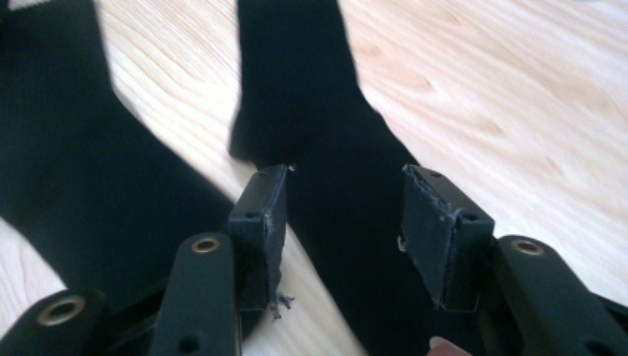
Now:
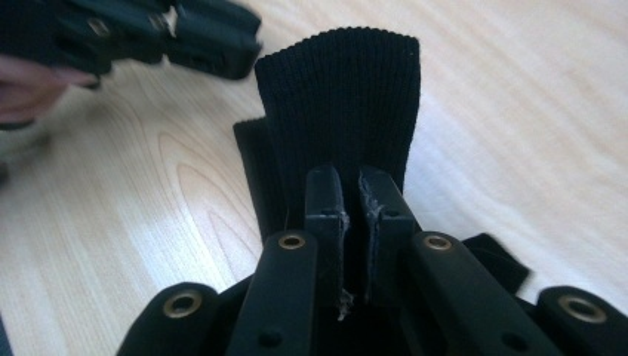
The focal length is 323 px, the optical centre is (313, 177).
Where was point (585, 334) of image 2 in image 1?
on the gripper
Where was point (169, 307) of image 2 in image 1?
on the gripper
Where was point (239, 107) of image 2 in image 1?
out of view
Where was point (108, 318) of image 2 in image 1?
out of view
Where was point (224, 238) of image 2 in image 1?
out of view
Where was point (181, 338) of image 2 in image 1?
on the gripper
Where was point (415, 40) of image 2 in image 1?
out of view
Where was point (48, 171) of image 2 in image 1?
out of view
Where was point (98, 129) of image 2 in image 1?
out of view
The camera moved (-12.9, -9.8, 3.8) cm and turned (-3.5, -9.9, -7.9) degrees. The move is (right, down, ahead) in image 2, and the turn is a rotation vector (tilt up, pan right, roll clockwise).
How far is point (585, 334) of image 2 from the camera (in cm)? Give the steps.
In image 1: it moves with the camera, so can't triangulate
Estimated depth ≈ 5.0 cm
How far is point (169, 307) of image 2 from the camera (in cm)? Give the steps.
In image 1: it moves with the camera, so can't triangulate
Estimated depth ≈ 5.7 cm
